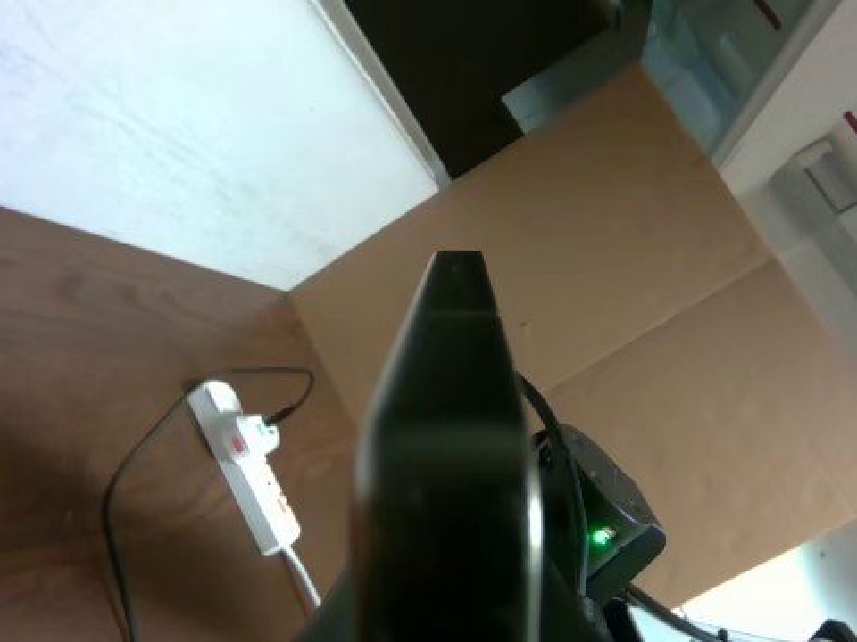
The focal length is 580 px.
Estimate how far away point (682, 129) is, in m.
1.019
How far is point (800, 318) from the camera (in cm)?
94.3
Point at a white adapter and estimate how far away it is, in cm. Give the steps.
Position in the image: (240, 437)
Endpoints: (215, 381), (293, 541)
Size in pixels = √((293 − 215)² + (541 − 381)²) = 178 px
True size ≈ 20.5 cm
Depth = focal length × true size ÷ size in pixels = 580 × 20.5 ÷ 178 = 66.8 cm
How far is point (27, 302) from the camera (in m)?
0.518
